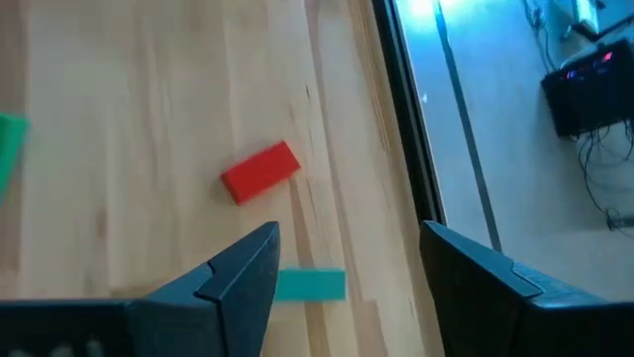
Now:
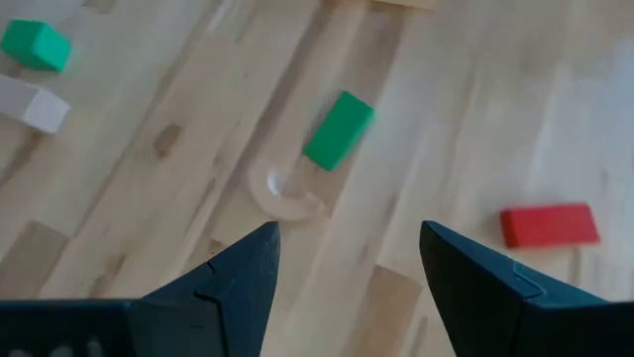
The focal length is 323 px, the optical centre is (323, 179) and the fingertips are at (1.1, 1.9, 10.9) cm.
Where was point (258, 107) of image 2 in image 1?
out of view
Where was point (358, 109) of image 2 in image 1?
out of view
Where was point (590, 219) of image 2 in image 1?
[290, 152]
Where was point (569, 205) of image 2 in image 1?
[270, 148]
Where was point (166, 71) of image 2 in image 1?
out of view
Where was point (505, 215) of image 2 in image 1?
[225, 178]
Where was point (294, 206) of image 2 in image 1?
out of view
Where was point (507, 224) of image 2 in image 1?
[229, 185]
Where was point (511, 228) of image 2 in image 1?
[233, 187]
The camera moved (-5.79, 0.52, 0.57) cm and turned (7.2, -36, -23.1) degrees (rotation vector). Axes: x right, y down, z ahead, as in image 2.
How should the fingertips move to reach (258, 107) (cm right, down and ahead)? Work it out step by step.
In image 1: out of view, so can't triangulate
Estimated depth ≈ 27.8 cm
Right of the camera = (x - centre x) · depth / focal length = (258 - 323) · 27.8 / 323 = -5.6 cm
Down from the camera = (y - centre y) · depth / focal length = (107 - 179) · 27.8 / 323 = -6.2 cm
From the fingertips = (right, down, depth) - fingertips = (-5.6, -6.2, 27.8) - (1.1, 1.9, 10.9) = (-6.7, -8.1, 16.9) cm
Between the fingers? no
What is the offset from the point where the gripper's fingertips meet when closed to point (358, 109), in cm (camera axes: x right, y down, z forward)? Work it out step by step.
In image 1: out of view, so can't triangulate
Estimated depth ≈ 25.8 cm
Right of the camera = (x - centre x) · depth / focal length = (358 - 323) · 25.8 / 323 = 2.8 cm
Down from the camera = (y - centre y) · depth / focal length = (109 - 179) · 25.8 / 323 = -5.6 cm
From the fingertips = (right, down, depth) - fingertips = (2.8, -5.6, 25.8) - (1.1, 1.9, 10.9) = (1.7, -7.5, 14.9) cm
Between the fingers? no
